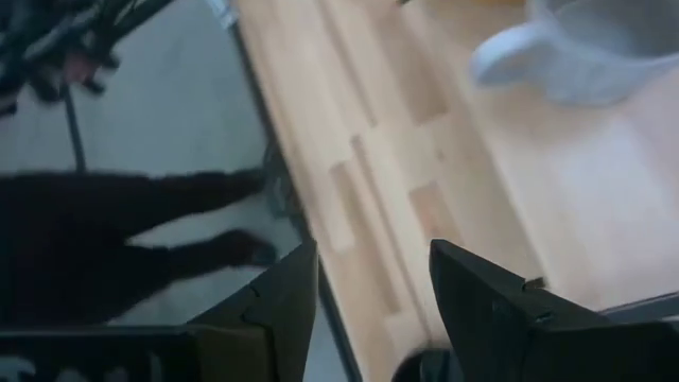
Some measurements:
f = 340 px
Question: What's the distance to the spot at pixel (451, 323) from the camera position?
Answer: 8.9cm.

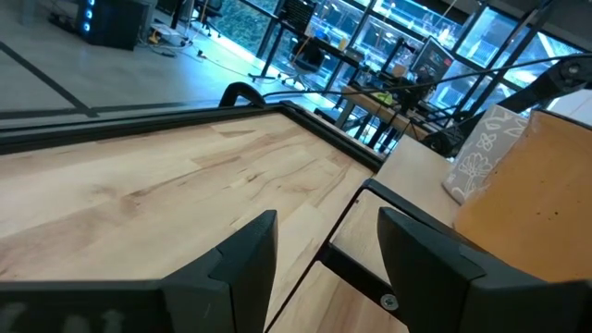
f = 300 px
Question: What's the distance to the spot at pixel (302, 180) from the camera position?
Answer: 51.2cm.

